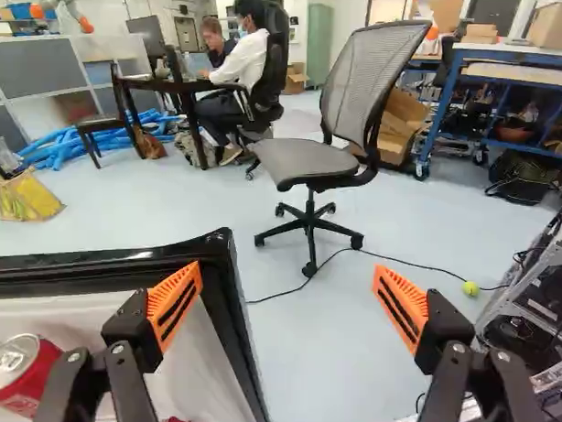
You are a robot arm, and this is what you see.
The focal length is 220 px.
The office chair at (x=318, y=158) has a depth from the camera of 39.8 inches.
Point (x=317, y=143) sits 47.4 inches from the camera.
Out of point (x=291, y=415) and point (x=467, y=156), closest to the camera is point (x=291, y=415).
